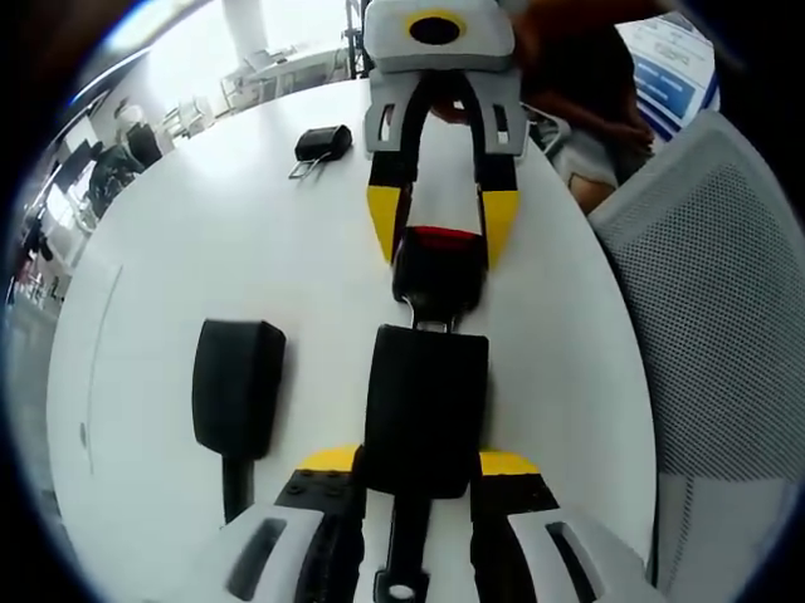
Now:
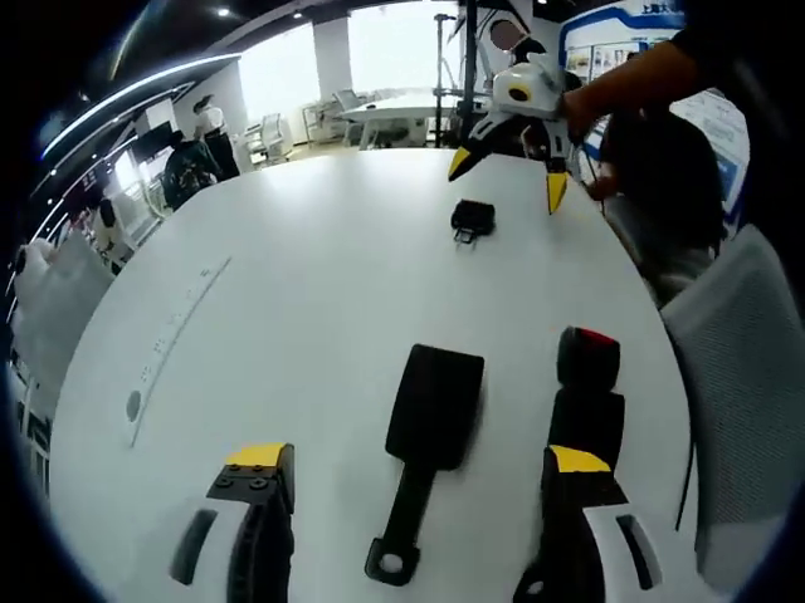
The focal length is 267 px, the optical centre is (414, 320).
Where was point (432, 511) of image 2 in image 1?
[258, 498]
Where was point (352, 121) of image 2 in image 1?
[265, 79]
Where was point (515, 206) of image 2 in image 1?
hidden
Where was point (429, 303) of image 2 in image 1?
[252, 257]
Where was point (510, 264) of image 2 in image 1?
[355, 185]
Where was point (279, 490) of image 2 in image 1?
on the gripper
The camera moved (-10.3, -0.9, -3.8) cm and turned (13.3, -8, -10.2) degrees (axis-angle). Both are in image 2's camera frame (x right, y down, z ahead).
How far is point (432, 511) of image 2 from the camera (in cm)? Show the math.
Match in image 1: (258, 498)
Lens distortion: too large to triangulate
Depth by eye ≈ 13.2 cm
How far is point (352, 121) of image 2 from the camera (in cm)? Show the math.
Match in image 1: (265, 79)
Lens distortion: too large to triangulate
Depth by eye ≈ 143.1 cm
